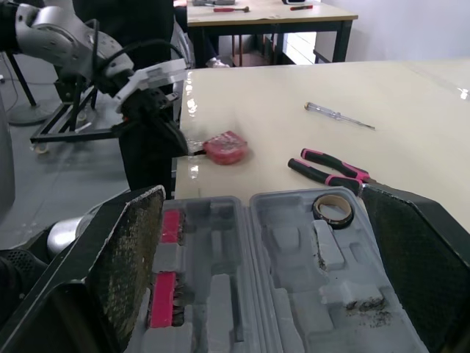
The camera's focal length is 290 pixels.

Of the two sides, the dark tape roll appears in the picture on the right.
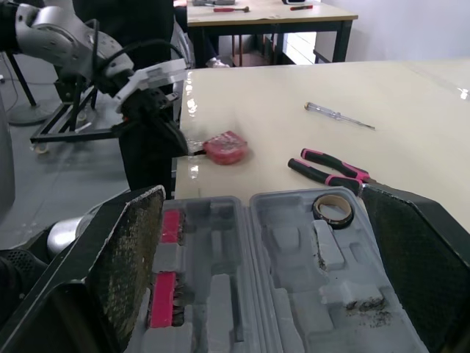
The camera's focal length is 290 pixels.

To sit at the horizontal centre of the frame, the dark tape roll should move left.
